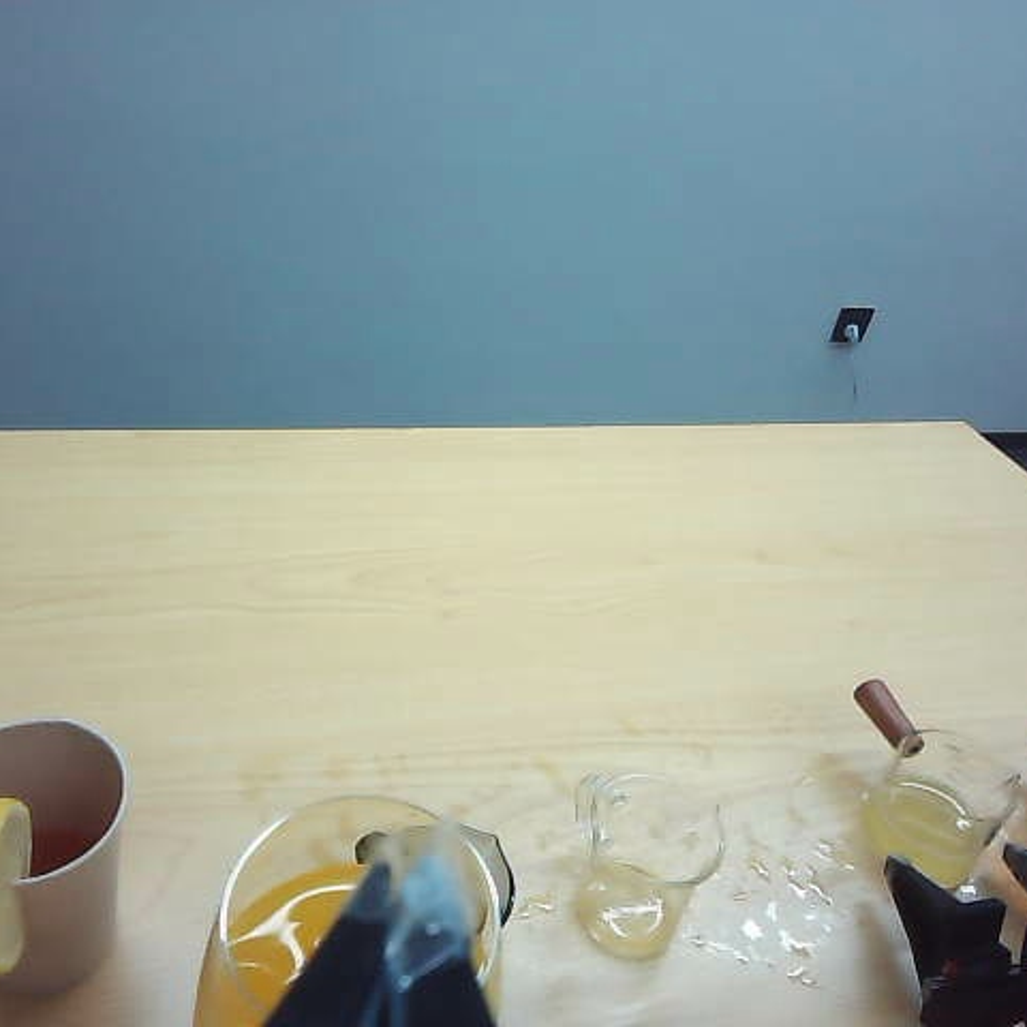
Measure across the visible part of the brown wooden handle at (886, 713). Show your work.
Physical size ~ 3.7 cm
Opposite edges: (863, 682), (904, 737)
Size in the image = sqrt((904 - 863)**2 + (737 - 682)**2) = 69 px
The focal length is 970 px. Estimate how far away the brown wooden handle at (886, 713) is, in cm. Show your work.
Distance from the camera = focal length * physical size / size in the image = 970 * 3.7 / 69 = 52.0 cm
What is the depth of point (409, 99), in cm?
164.5
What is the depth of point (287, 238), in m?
1.717
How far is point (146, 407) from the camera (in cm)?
181.0
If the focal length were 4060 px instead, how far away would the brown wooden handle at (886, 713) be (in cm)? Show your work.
Distance from the camera = focal length * physical size / size in the image = 4060 * 3.7 / 69 = 217.7 cm
